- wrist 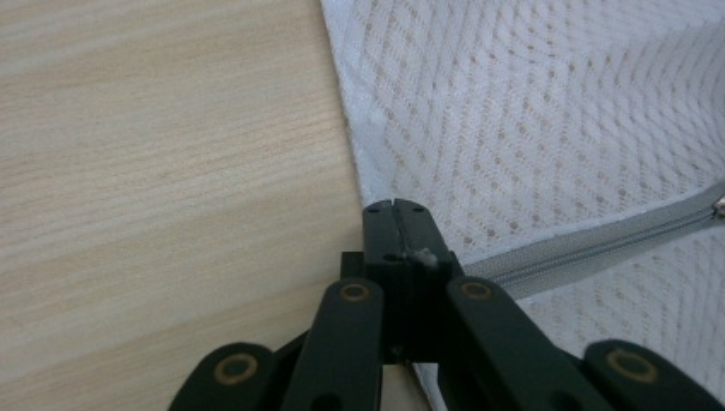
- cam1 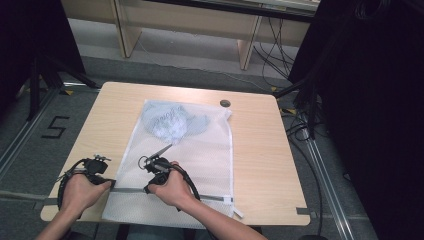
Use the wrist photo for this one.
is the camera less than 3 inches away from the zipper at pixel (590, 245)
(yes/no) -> no
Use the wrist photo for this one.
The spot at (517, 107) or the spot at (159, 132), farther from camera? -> the spot at (517, 107)
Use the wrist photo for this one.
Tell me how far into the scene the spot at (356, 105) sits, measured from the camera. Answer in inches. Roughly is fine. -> approximately 5 inches
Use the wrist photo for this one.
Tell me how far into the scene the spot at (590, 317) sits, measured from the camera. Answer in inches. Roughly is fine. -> approximately 5 inches
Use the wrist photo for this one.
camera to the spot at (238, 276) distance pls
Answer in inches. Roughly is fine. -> approximately 5 inches
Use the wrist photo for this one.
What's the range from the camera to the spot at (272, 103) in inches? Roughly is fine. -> approximately 5 inches
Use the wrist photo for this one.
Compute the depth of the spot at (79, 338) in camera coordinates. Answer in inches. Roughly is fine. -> approximately 5 inches
